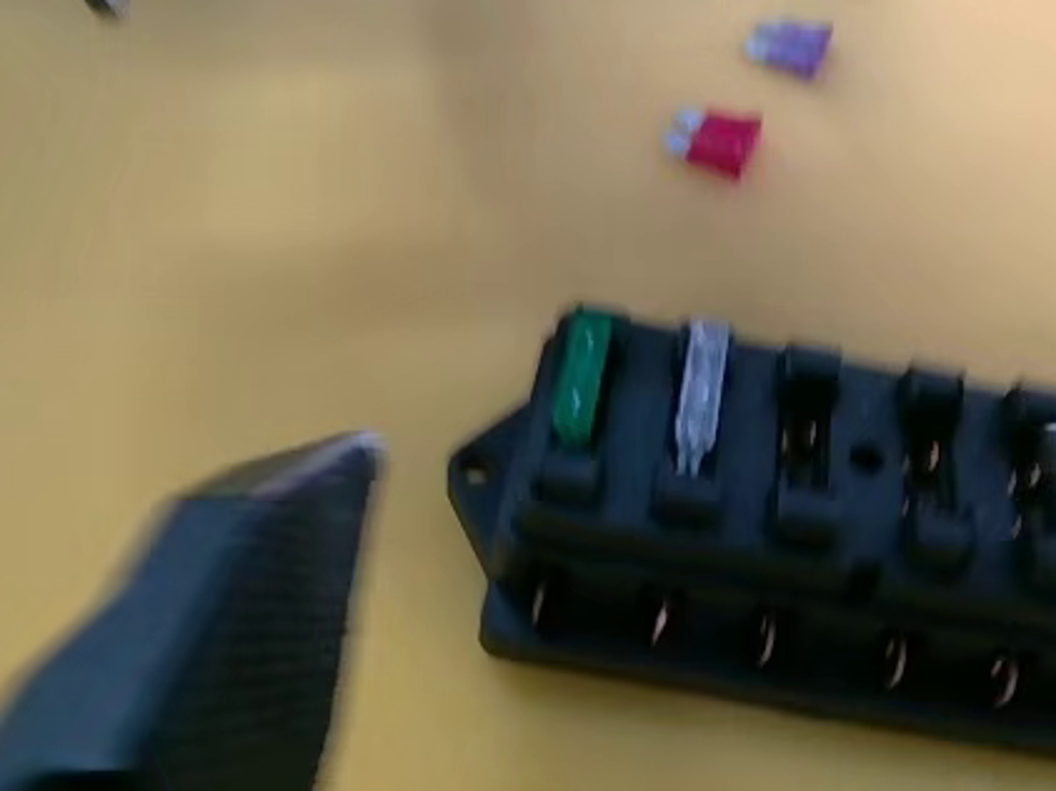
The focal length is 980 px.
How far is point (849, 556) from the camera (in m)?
0.136
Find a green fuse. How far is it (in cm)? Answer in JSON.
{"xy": [584, 369], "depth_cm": 14.5}
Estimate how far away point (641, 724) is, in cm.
14.1
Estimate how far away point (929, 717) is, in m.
0.140
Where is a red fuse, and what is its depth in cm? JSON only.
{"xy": [716, 141], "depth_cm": 21.7}
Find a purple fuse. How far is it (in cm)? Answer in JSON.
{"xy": [794, 48], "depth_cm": 24.6}
